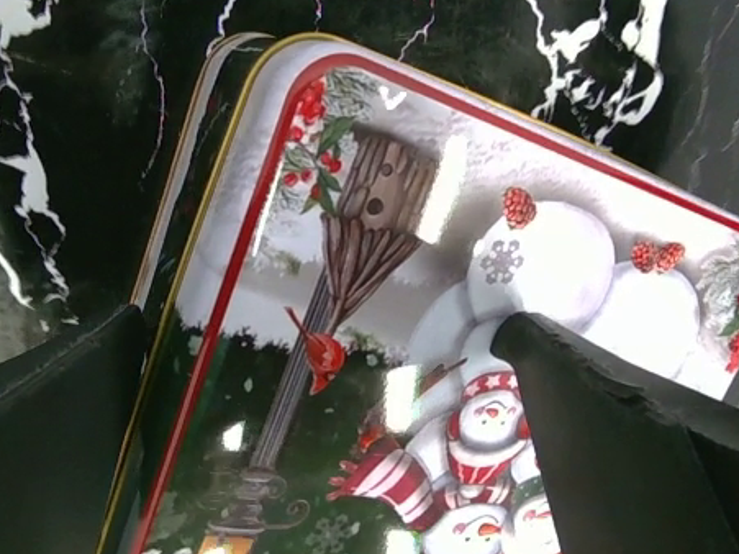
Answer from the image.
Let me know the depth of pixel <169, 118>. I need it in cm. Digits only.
16.1
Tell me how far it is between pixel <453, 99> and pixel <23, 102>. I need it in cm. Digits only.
10.1
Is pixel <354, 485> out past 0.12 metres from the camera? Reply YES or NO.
YES
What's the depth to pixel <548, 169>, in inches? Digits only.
5.4
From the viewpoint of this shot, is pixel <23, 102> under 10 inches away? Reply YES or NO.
YES
